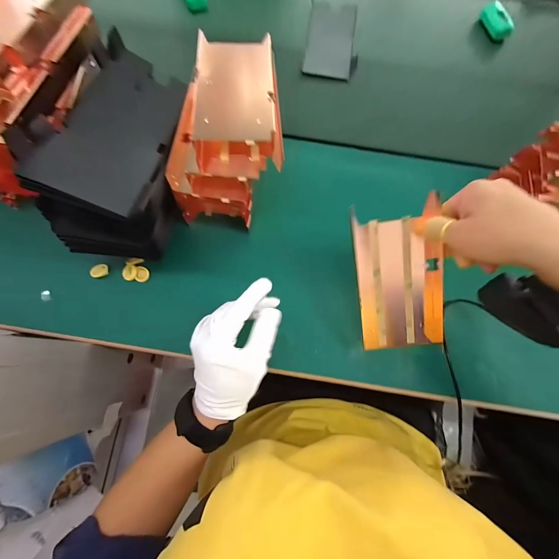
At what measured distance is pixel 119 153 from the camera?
0.307 meters

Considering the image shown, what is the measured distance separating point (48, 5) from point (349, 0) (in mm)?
491

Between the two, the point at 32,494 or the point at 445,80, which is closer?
the point at 32,494

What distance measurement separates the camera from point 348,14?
1.578 feet

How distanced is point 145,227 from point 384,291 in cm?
26.6

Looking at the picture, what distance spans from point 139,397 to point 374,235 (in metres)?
0.438

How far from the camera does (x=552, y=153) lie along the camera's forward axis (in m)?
0.329

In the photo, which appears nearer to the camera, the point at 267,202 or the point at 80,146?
the point at 80,146

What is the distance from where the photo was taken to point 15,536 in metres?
0.313

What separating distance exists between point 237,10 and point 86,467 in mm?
750

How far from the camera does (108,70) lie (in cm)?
28.4

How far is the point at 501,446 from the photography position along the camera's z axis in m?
0.680

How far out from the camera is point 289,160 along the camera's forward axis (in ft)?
1.423

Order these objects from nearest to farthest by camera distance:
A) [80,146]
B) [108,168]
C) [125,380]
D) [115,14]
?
[80,146] → [108,168] → [125,380] → [115,14]

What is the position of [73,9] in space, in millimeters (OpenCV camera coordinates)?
(-207, -272, 272)

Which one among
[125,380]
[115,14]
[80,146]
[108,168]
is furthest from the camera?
[115,14]

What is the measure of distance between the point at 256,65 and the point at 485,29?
0.504 meters

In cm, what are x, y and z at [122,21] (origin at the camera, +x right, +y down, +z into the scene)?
(-28.6, -47.0, 49.1)

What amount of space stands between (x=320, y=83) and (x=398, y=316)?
0.418 meters

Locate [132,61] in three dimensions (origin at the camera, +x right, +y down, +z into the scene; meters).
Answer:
(-0.166, -0.245, 0.303)

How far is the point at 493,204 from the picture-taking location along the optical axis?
205 mm

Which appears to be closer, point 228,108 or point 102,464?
point 228,108

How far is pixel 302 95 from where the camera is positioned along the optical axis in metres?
0.474
